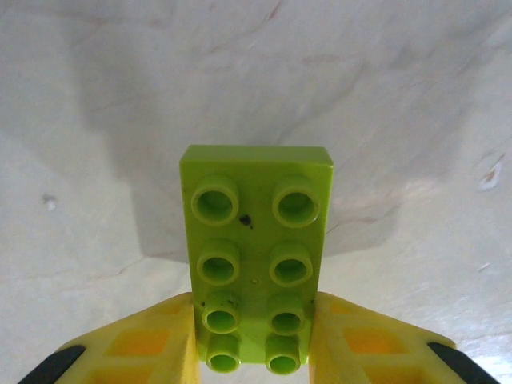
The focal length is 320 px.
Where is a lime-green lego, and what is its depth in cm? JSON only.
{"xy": [257, 200], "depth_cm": 7.2}
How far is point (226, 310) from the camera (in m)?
0.08
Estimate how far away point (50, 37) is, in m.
0.08
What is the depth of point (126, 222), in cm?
10.0
